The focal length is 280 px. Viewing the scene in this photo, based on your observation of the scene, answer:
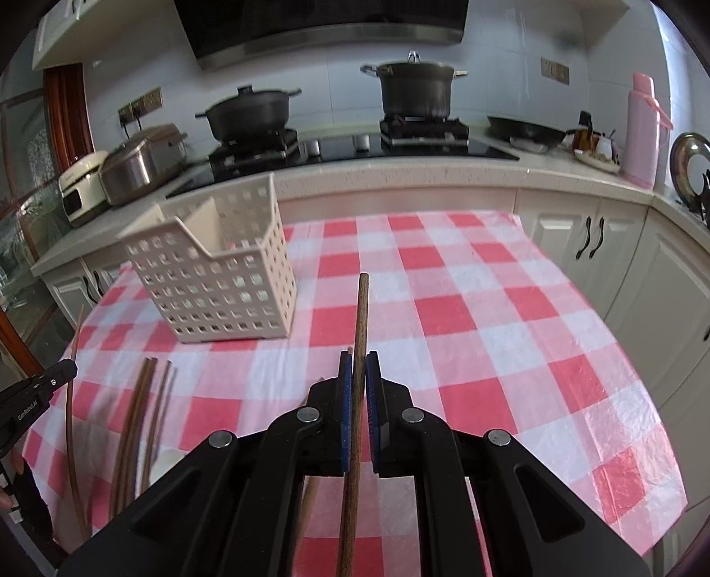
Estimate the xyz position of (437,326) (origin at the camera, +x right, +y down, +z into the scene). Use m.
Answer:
(0.083, 0.038, 0.270)

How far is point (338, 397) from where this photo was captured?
0.085 meters

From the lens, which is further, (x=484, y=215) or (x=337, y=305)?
(x=484, y=215)

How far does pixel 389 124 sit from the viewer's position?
59.7 cm

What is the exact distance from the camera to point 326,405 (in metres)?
0.082

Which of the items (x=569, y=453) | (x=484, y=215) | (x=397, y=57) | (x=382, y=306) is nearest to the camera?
(x=569, y=453)

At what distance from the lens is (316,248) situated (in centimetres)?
42.3

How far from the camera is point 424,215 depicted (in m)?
0.492

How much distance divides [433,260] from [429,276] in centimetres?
3.9

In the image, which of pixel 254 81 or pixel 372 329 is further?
pixel 254 81

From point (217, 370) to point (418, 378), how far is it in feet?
0.637

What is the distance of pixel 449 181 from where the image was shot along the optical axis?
45.4cm

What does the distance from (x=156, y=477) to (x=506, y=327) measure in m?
0.365

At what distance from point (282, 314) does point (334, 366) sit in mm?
69

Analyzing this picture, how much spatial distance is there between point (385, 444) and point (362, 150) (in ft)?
1.858

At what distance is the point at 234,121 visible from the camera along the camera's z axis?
0.554 metres

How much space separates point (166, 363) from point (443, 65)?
0.807 m

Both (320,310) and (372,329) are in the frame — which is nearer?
(372,329)

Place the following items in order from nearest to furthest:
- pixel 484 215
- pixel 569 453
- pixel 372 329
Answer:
pixel 569 453, pixel 372 329, pixel 484 215

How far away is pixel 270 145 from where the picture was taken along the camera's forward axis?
610mm

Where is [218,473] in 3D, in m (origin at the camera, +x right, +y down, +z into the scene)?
(-0.032, 0.043, 0.048)

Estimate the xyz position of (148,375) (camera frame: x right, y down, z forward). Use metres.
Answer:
(-0.233, 0.096, 0.238)

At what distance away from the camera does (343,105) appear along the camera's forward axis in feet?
2.795
